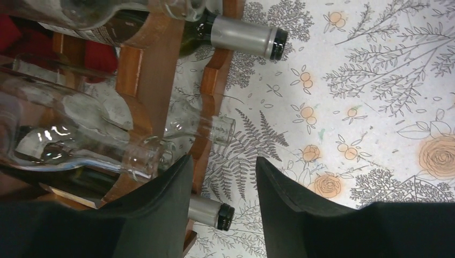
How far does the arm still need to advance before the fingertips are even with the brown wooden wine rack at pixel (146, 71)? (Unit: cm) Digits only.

2.5

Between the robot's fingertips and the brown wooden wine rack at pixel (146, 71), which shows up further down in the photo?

the robot's fingertips

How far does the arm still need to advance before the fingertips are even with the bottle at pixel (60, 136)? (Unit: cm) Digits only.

0.8

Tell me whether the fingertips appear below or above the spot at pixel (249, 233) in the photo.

above

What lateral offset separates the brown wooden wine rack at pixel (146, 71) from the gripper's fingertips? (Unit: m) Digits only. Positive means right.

-0.043

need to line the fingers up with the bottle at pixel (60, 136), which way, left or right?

left

